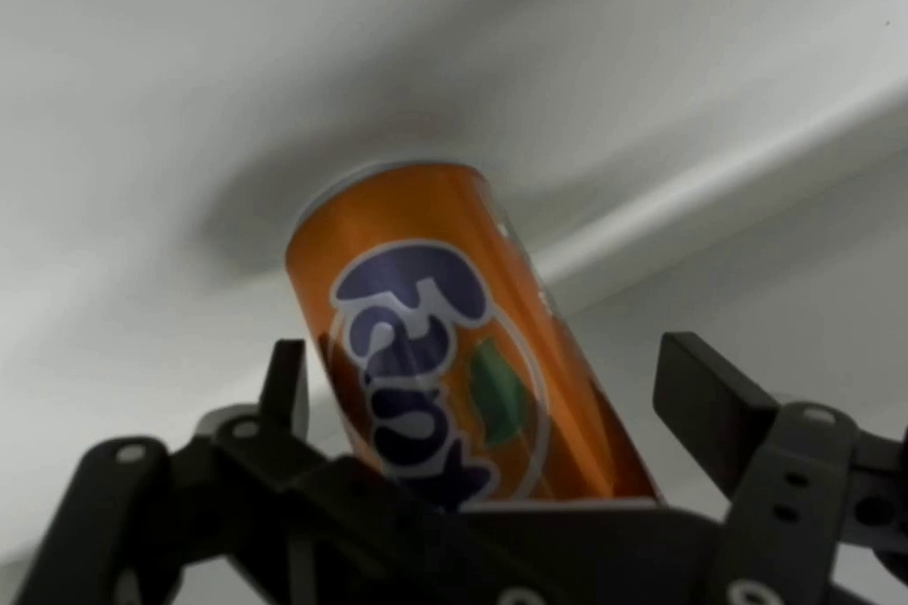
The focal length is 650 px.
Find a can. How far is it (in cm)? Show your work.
Position in the image: (419, 347)
Endpoints: (346, 429), (555, 313)
Apparent size = √((555 − 346)² + (429 − 313)²) = 239 px
Real size ≈ 5.5 cm
Distance from the camera = focal length × real size ÷ apparent size = 650 × 5.5 ÷ 239 = 15.0 cm
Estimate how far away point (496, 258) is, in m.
0.150
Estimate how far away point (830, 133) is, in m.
0.245
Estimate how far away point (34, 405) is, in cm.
20.3
